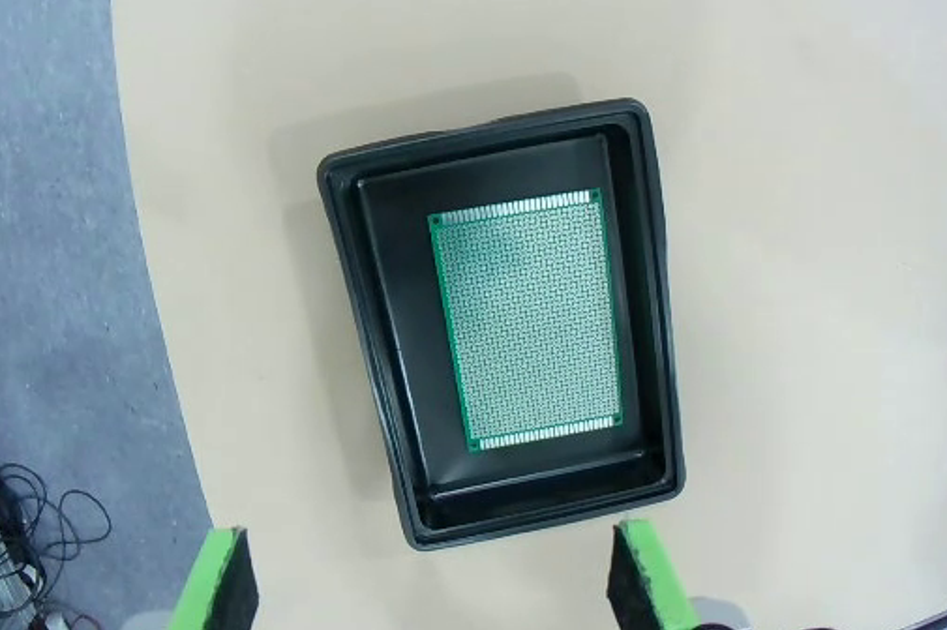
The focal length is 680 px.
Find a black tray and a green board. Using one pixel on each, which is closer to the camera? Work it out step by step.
Black tray: pixel (458, 492), depth: about 33.6 cm
Green board: pixel (520, 265), depth: about 30.4 cm
Comparison: 30.4 < 33.6
Answer: green board
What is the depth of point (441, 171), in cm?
28.9
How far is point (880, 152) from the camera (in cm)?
29.0
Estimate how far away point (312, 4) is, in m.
0.27
